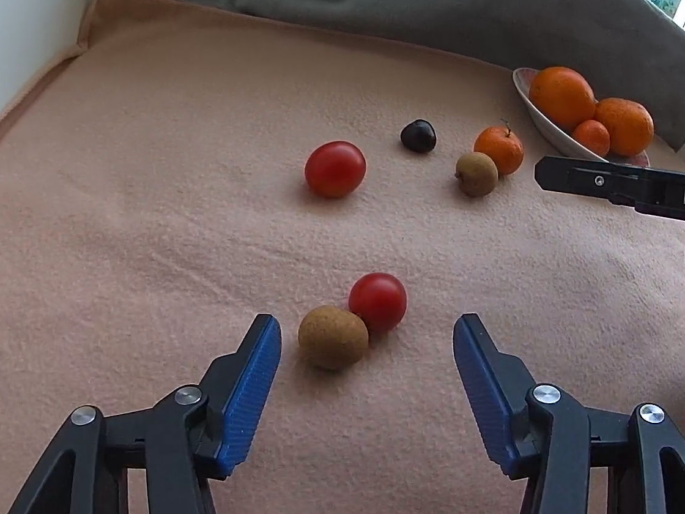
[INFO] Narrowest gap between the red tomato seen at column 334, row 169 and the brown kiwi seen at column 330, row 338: 7.9 centimeters
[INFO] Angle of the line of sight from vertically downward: 39°
